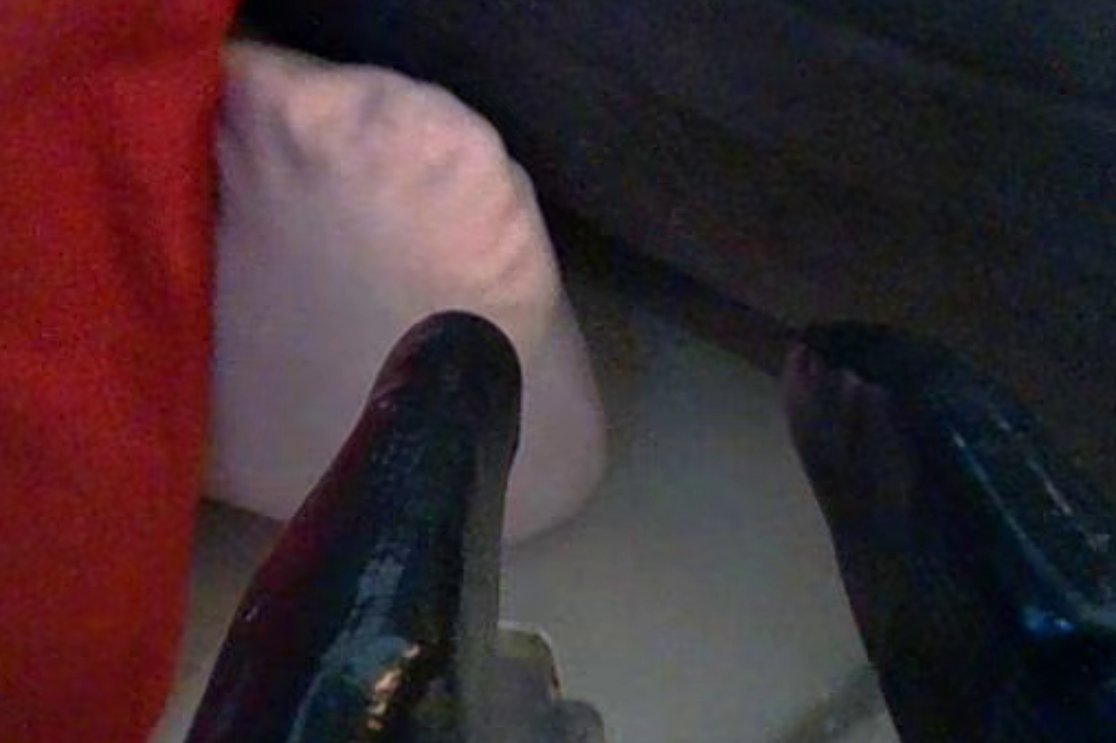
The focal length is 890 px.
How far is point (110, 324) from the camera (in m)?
0.23
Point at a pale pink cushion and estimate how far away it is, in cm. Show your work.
Position in the image: (367, 262)
Endpoints: (215, 285), (562, 297)
Apparent span = √((562 − 215)² + (297 − 285)²) = 347 px
True span ≈ 10.3 cm
Depth = focal length × true span / apparent span = 890 × 10.3 / 347 = 26.4 cm
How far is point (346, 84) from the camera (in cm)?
23.6
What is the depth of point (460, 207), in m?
0.25
